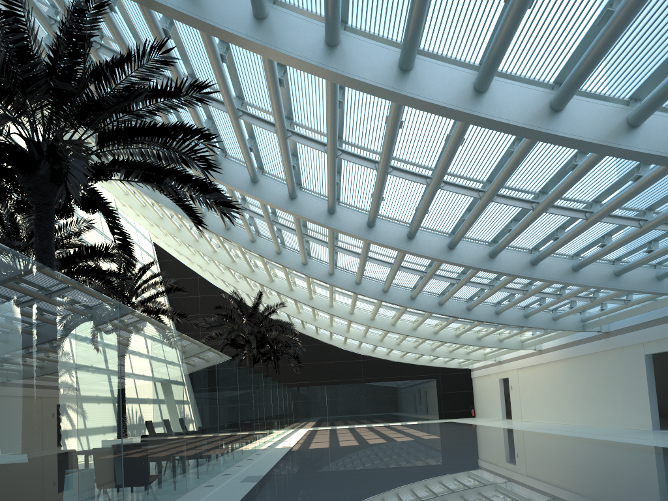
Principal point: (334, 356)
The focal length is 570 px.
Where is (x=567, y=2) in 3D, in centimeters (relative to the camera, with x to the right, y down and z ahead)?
(236, -357, 575)

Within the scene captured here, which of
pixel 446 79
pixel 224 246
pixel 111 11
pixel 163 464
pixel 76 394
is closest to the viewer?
pixel 76 394

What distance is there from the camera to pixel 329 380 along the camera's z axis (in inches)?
1479

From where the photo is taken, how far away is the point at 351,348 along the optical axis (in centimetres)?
3723

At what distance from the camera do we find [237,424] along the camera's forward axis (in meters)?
14.7

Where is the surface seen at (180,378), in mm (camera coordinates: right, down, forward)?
(-2512, 355, 9301)

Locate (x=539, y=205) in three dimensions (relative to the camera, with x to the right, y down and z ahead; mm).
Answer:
(3554, -2611, 9821)

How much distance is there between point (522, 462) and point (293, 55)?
324 inches

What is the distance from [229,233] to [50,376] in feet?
49.0

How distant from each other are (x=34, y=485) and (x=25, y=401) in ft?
2.25

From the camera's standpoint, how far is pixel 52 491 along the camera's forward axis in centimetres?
488

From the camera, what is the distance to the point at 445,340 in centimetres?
2506

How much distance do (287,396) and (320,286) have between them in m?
11.4

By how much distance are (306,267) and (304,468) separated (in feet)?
28.2

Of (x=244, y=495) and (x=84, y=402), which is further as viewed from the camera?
(x=244, y=495)

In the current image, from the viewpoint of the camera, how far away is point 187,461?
31.0 ft

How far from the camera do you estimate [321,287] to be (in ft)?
73.1

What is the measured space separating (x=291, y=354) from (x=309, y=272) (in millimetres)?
14012

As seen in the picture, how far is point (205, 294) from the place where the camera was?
125 ft

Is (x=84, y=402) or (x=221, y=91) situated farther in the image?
(x=221, y=91)

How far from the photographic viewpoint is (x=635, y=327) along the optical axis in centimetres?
1738

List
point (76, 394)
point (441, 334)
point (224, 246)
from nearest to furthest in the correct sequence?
point (76, 394) < point (224, 246) < point (441, 334)

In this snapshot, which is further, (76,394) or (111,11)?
(111,11)
